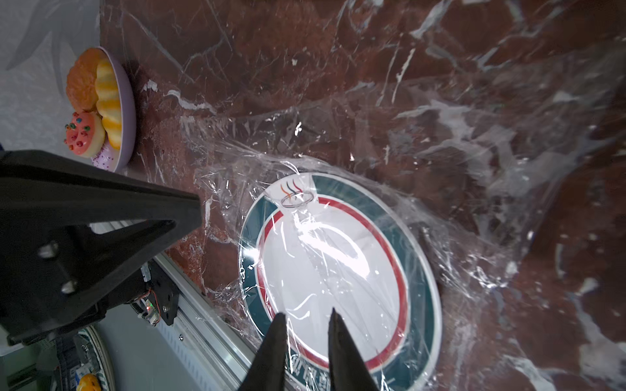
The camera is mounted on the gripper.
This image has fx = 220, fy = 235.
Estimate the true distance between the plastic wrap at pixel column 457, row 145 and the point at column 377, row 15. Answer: It comes to 0.099 meters.
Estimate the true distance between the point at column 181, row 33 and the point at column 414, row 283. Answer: It comes to 0.359 meters.
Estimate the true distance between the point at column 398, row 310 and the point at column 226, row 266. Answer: It comes to 0.203 meters.
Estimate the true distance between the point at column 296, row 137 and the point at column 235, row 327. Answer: It comes to 0.235 meters.
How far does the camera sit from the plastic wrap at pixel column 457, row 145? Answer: The depth is 0.134 meters.
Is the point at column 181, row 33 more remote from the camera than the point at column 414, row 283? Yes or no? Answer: Yes.
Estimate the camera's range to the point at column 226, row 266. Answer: Approximately 0.275 meters.
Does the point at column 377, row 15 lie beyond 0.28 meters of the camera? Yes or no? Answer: No.
